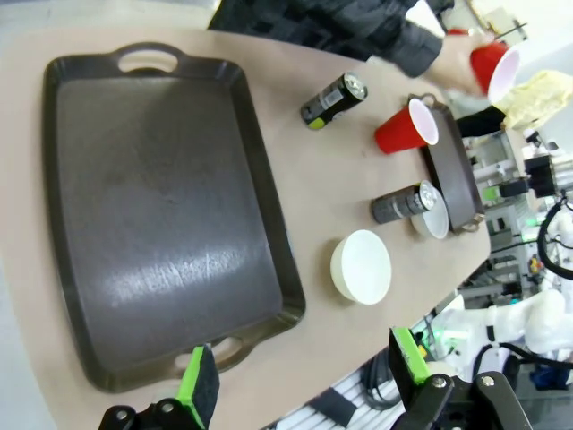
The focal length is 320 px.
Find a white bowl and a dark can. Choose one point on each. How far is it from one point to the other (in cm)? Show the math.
White bowl: pixel (361, 268), depth ≈ 50.1 cm
Dark can: pixel (346, 91), depth ≈ 45.6 cm
Difference across the image ≈ 27.0 cm
Depth difference = 50.1 − 45.6 = 4.5 cm
Total distance = √(difference across the image² + depth difference²) = √(27.0² + 4.5²) = 27.4 cm
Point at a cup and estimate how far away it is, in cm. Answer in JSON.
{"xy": [413, 129], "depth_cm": 58.8}
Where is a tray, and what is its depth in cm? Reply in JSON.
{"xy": [175, 260], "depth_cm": 36.9}
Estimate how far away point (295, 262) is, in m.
0.43
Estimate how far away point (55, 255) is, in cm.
27.7
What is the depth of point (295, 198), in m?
0.50
